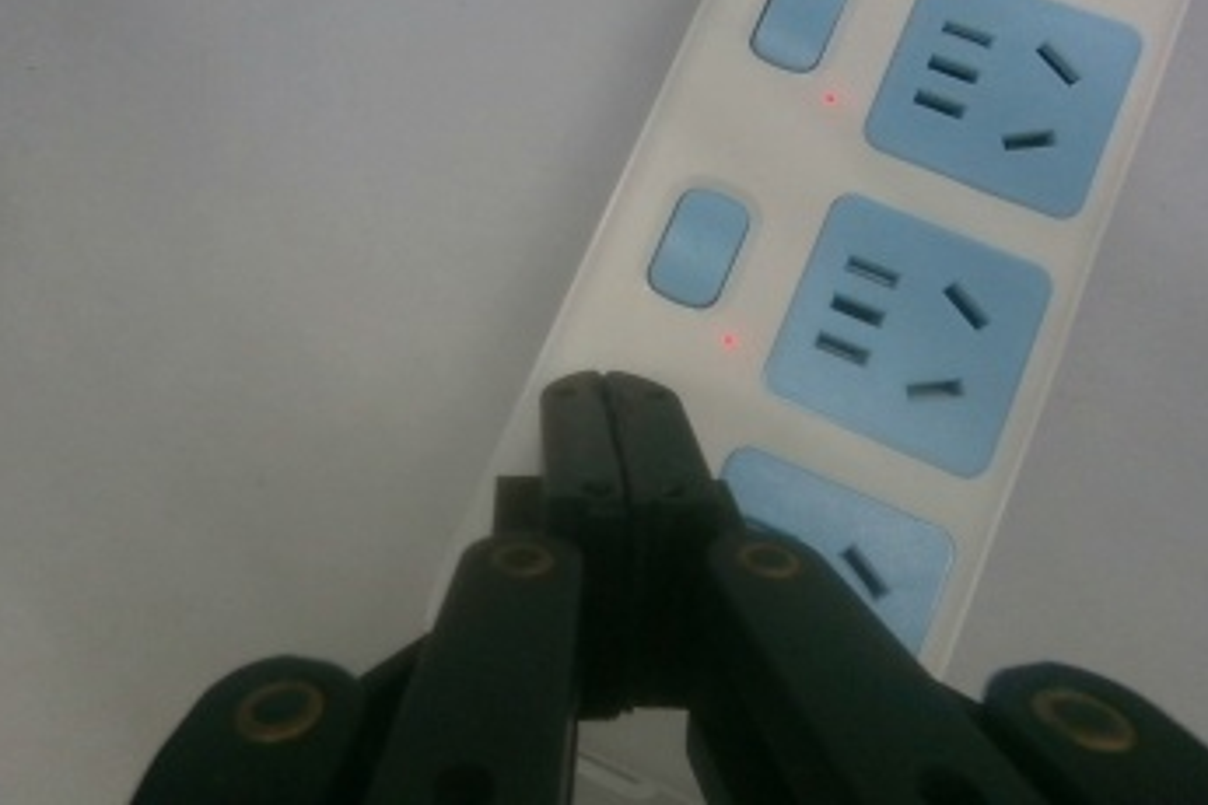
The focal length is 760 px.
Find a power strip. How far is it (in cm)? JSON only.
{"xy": [831, 278], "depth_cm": 11.4}
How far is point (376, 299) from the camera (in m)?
0.15
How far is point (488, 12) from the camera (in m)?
0.16
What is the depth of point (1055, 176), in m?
0.12
